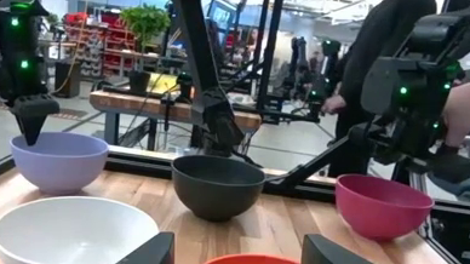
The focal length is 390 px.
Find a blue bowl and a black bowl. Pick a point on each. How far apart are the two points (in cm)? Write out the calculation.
Blue bowl: at (59, 164), depth ≈ 58.2 cm
Black bowl: at (205, 188), depth ≈ 56.0 cm
Difference across the image ≈ 21.9 cm
Depth difference = 58.2 - 56.0 = 2.2 cm
Distance = √(difference across the image² + depth difference²) = √(21.9² + 2.2²) = 22.0 cm
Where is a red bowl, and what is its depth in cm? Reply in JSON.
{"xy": [383, 206], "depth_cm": 58.0}
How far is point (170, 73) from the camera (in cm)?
202.7
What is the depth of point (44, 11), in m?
0.576
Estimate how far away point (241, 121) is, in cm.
172.7
